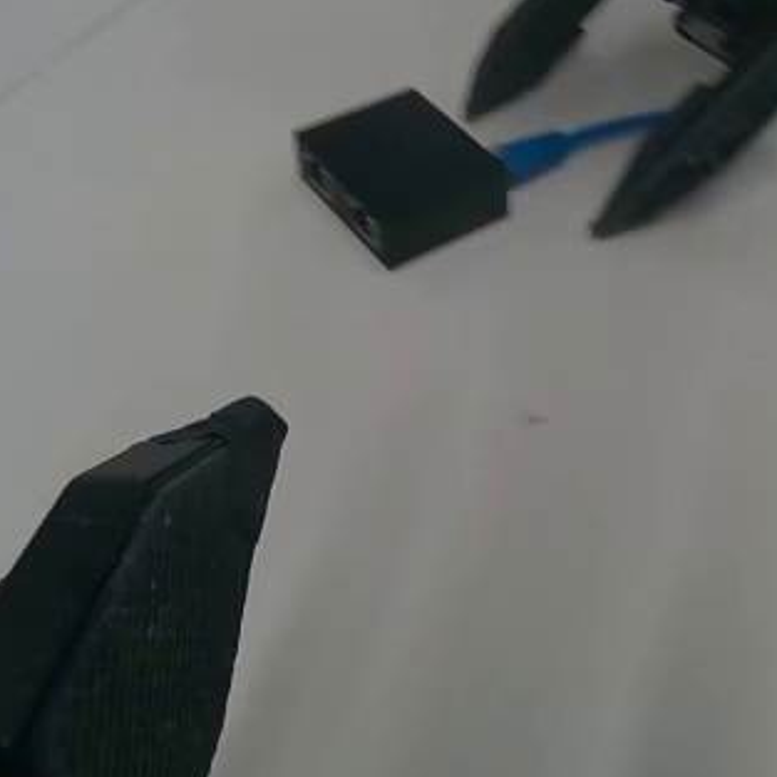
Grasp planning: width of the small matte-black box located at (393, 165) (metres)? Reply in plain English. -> The width across the small matte-black box located at (393, 165) works out to 0.045 metres.
